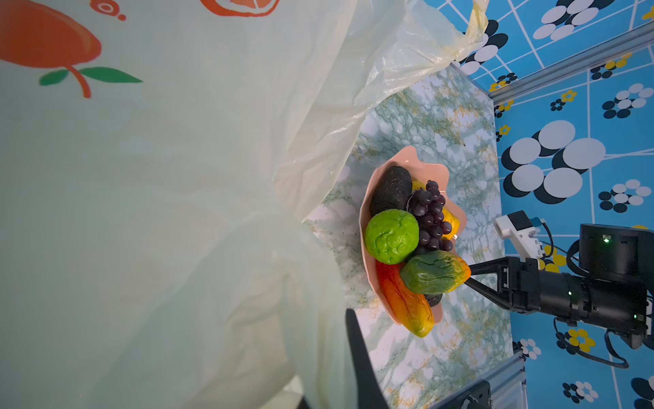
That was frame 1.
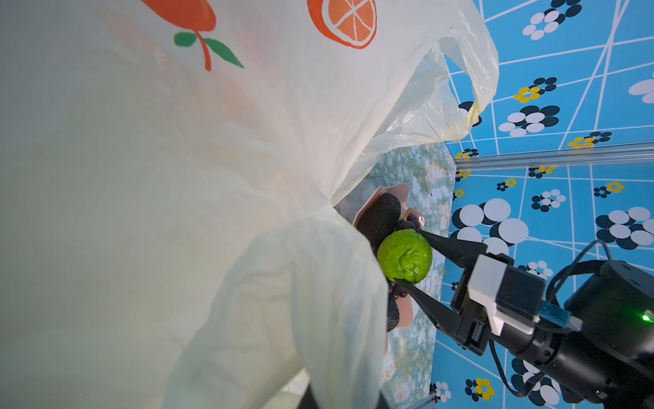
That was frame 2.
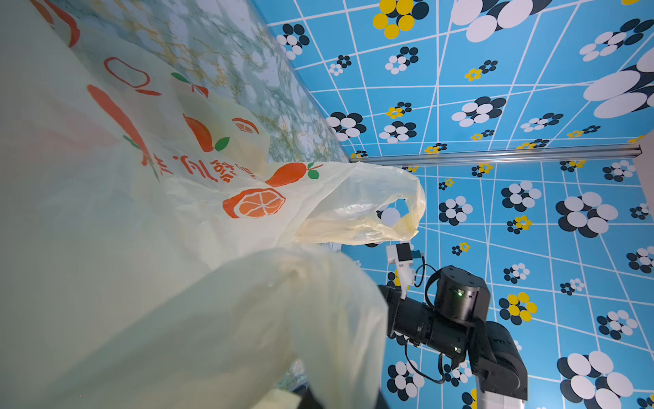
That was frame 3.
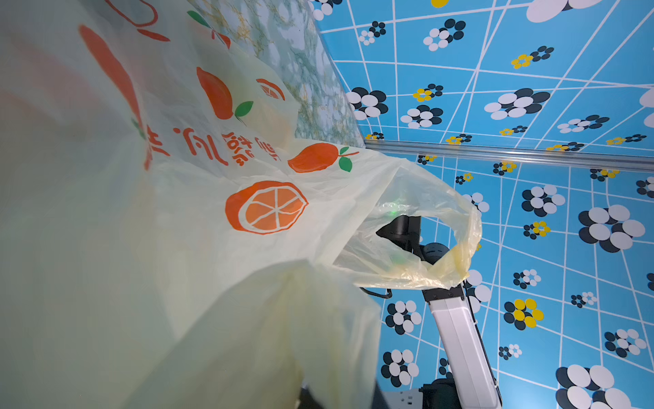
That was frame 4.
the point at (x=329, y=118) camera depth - 60.5 cm.
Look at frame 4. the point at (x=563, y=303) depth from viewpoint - 66.4 cm.
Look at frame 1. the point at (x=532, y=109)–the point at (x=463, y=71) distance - 24.1 cm.
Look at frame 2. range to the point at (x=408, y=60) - 16.9 cm.
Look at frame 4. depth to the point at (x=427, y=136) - 85.5 cm.
